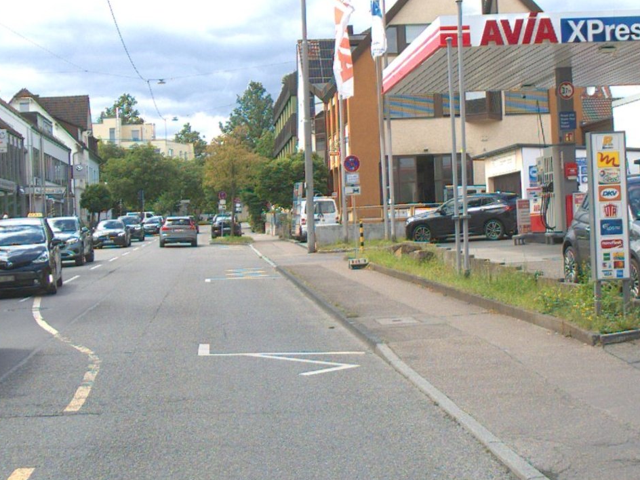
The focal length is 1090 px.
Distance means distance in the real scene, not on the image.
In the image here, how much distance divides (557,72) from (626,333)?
15.3 meters

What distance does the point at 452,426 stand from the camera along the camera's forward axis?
8.27 meters

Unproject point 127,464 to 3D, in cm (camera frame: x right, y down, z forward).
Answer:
(-124, 138, 704)

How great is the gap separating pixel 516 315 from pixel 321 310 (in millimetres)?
4735

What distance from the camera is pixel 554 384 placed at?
960cm

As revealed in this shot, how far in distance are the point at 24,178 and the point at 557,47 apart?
176ft

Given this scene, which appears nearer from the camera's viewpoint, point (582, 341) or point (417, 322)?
point (582, 341)

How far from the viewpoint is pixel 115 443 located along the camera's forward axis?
24.8 ft

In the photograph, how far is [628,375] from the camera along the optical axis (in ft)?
32.5

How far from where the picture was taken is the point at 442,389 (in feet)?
32.0

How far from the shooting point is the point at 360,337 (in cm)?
1405

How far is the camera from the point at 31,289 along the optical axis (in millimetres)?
22346

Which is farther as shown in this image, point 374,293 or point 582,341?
point 374,293

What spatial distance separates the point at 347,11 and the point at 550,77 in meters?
12.7

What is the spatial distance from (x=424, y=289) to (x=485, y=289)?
3.62m

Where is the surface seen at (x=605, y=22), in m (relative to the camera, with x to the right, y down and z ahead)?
(5.70, -4.15, 21.95)

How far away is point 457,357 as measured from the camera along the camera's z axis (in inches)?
446

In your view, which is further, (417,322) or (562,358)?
(417,322)

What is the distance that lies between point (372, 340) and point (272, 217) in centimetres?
5473

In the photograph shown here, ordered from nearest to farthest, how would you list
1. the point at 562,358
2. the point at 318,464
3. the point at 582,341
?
the point at 318,464
the point at 562,358
the point at 582,341

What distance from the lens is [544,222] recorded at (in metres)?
26.9

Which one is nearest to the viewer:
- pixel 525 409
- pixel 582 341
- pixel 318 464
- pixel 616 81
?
pixel 318 464

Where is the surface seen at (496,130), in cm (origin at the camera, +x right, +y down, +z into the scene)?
(831, -492, 5166)
